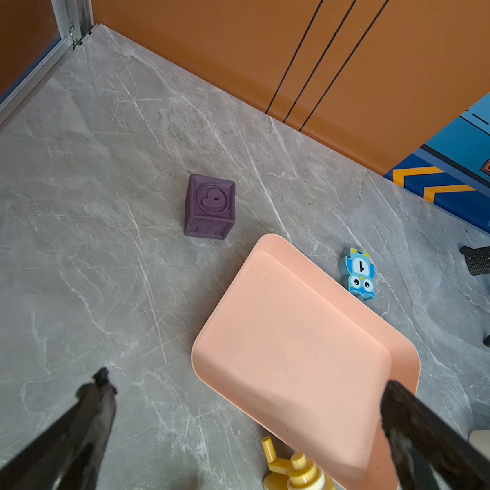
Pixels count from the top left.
Q: Which way should I jog the tool to line it up with the purple cube, left or right?
A: Left.
Q: can u tell if the small blue cartoon toy is left or right of gripper
A: Right.
Q: Still short of the purple cube after the jaws advance 20 cm straight ahead? Answer yes or no.
A: Yes.
Q: How much farther forward along the tool axis is the small blue cartoon toy than the fingertips?
A: Roughly 29.3 cm.
